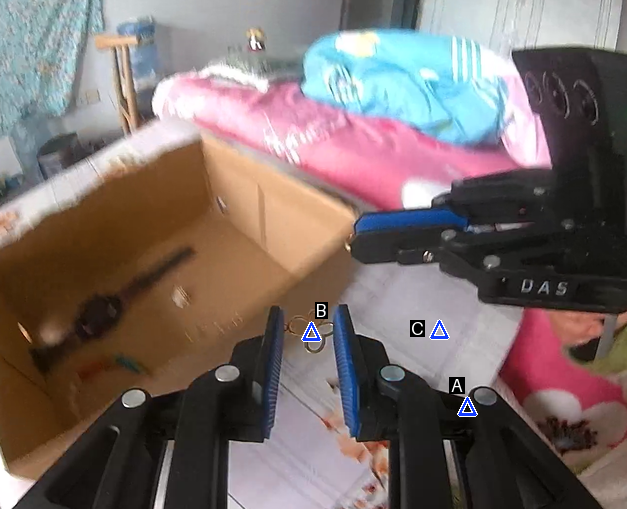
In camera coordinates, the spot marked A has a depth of 66 mm.
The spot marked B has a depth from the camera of 283 mm.
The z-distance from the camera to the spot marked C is 285 mm.
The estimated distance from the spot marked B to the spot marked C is 129 mm.
